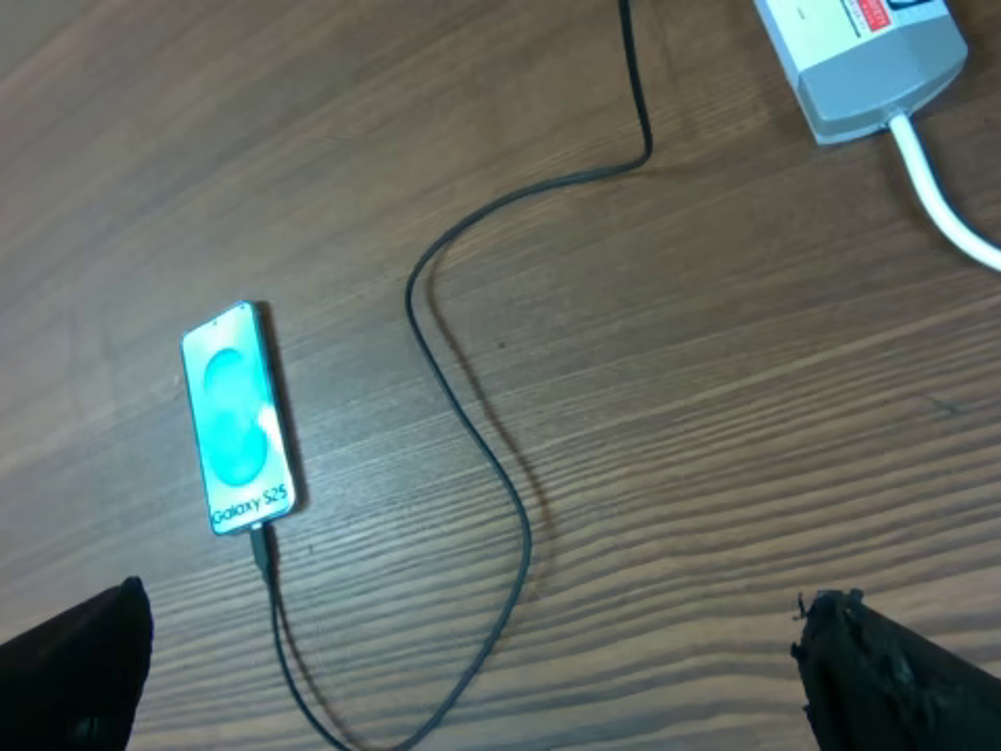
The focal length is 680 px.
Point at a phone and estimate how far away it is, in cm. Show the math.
Location: (226, 353)
Edge pixels: (215, 321), (257, 525)
Size in pixels = √((257 - 215)² + (525 - 321)²) = 208 px
True size ≈ 14.2 cm
Depth = focal length × true size / size in pixels = 680 × 14.2 / 208 = 46.4 cm
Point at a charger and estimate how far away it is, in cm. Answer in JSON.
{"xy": [870, 53], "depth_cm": 30.3}
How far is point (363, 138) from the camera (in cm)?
44.7
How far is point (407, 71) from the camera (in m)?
0.441
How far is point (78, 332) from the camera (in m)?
0.533
